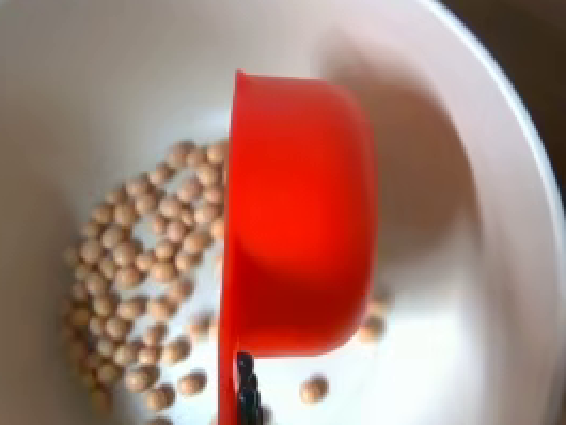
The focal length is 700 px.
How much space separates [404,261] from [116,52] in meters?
0.098

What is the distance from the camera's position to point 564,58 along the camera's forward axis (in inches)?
9.60

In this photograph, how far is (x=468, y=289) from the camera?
17.2cm

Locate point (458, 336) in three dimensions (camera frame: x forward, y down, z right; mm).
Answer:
(174, 31, 43)

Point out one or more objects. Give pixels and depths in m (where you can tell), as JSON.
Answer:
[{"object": "beans", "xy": [133, 280], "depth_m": 0.206}, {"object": "scoop", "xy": [295, 201]}]

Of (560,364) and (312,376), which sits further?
(312,376)

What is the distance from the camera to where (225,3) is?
6.99 inches

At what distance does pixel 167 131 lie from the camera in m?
0.214

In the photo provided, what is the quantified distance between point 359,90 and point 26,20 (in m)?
0.086

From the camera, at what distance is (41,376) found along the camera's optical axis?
0.204m

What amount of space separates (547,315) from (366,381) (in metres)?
0.073

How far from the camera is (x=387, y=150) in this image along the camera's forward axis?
187 mm

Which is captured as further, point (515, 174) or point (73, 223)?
point (73, 223)

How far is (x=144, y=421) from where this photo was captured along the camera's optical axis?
200 mm

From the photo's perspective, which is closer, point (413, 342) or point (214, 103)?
point (413, 342)

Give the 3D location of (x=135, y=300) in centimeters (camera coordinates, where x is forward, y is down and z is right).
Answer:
(20.6, 2.7, -4.5)

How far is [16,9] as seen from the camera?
0.171m

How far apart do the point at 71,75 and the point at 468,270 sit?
11.8 centimetres
